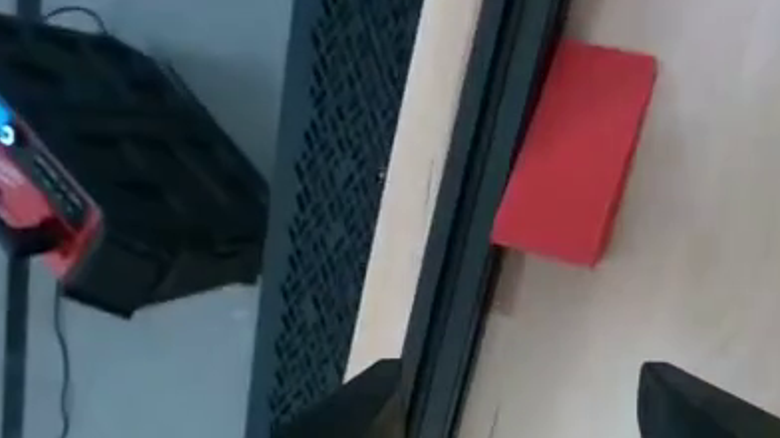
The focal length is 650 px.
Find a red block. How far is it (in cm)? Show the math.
Pixel: (576, 150)
Edge pixels: (543, 257), (605, 47)
Apparent span = √((605 - 543)² + (257 - 47)²) = 219 px
True span ≈ 6.4 cm
Depth = focal length · true span / apparent span = 650 · 6.4 / 219 = 19.0 cm
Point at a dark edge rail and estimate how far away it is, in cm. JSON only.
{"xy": [474, 212], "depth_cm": 19.3}
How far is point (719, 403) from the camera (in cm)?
8.6
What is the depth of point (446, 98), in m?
0.196
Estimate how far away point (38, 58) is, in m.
1.004
